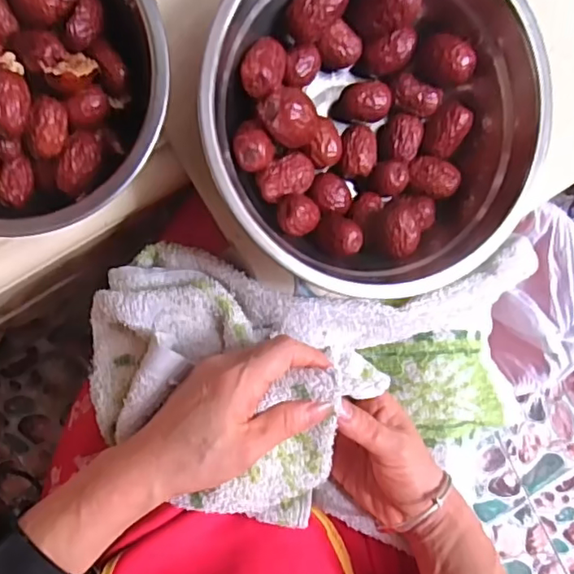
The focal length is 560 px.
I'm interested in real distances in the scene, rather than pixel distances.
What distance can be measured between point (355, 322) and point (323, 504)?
5.45 inches

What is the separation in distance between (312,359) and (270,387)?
0.098 ft

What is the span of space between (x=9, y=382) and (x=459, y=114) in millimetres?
618

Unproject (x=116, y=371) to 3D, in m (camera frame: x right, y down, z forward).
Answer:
(-0.109, 0.055, 0.344)

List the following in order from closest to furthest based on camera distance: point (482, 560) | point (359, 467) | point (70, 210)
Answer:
point (70, 210) → point (482, 560) → point (359, 467)

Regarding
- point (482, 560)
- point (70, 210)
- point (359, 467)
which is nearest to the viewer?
point (70, 210)

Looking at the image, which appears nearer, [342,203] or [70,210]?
[70,210]

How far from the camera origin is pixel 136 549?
12.90 inches

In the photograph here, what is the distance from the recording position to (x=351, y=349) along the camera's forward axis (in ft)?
1.234

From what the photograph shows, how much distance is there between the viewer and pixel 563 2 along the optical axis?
423mm

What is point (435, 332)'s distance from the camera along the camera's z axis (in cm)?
39.0

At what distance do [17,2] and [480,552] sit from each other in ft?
1.335

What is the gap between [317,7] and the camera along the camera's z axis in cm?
33.1

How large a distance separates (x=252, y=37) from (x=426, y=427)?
267 mm

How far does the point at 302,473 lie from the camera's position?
1.105ft

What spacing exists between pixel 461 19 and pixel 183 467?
11.84 inches

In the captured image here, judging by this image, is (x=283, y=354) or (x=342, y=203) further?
(x=342, y=203)

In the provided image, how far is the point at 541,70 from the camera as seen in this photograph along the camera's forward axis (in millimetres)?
345

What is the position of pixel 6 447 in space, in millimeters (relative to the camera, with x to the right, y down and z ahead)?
(-375, 215, 694)

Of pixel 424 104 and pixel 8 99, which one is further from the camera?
pixel 424 104

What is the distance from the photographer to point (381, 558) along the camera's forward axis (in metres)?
0.387

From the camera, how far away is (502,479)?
2.822 ft

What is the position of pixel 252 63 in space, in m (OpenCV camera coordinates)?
(-0.020, -0.116, 0.324)
